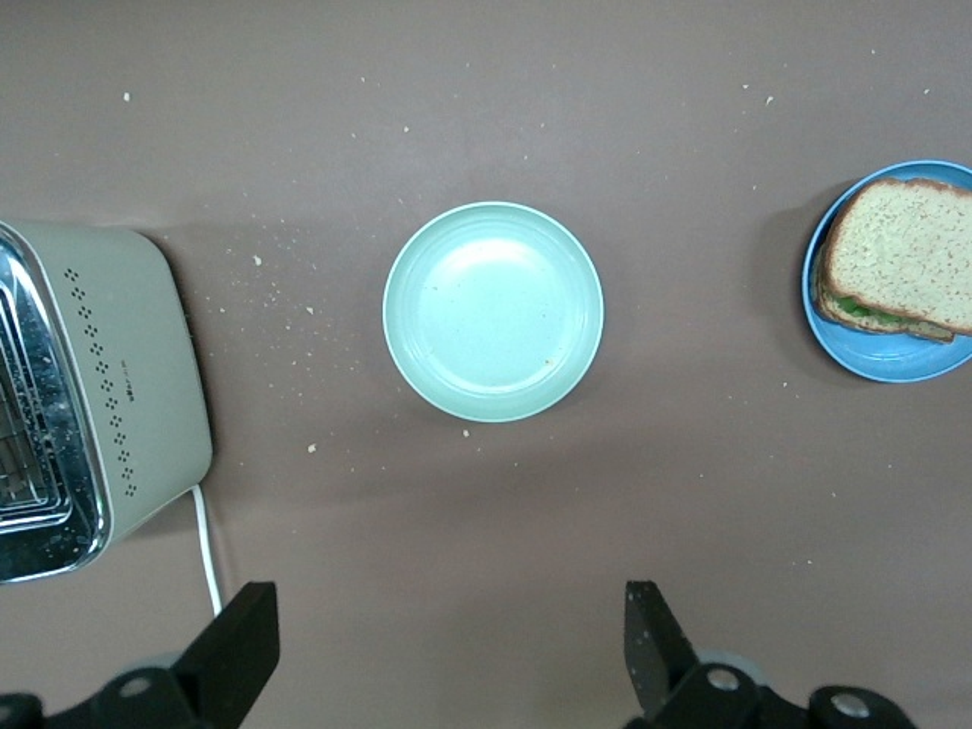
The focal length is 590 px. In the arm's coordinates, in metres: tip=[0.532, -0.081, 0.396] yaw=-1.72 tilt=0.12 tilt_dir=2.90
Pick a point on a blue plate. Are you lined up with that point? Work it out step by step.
Blue plate: at (494, 302)
Going straight down, the gripper lands at: (484, 351)
Gap right in the picture ~ 0.009 m
Gap up in the picture ~ 0.045 m
Picture right, in the arm's axes = (cos(yaw), sin(yaw)) = (cos(-1.72), sin(-1.72)) = (-0.149, -0.989)
Picture up, in the arm's axes = (-sin(yaw), cos(yaw)) = (0.989, -0.149)
Move = gap right * picture right + gap up * picture up = 0.009 * (-0.149, -0.989) + 0.045 * (0.989, -0.149) = (0.043, -0.016) m
Target = tip + move = (0.532, -0.081) + (0.043, -0.016) = (0.575, -0.097) m
Distance to move = sqrt(0.043**2 + (-0.016)**2) = 0.046 m
Lined up (within 0.02 m)? 0.046 >= 0.02, so no
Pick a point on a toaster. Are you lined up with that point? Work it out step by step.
Toaster: at (107, 441)
Going straight down, the gripper lands at: (484, 351)
Gap right in the picture ~ -0.259 m
Gap up in the picture ~ -0.030 m
Picture right, in the arm's axes = (cos(yaw), sin(yaw)) = (cos(-1.72), sin(-1.72)) = (-0.149, -0.989)
Picture up, in the arm's axes = (-sin(yaw), cos(yaw)) = (0.989, -0.149)
Move = gap right * picture right + gap up * picture up = -0.259 * (-0.149, -0.989) + (-0.030) * (0.989, -0.149) = (0.009, 0.261) m
Target = tip + move = (0.532, -0.081) + (0.009, 0.261) = (0.541, 0.180) m
Distance to move = sqrt(0.009**2 + 0.261**2) = 0.261 m
Lined up (within 0.02 m)? 0.261 >= 0.02, so no
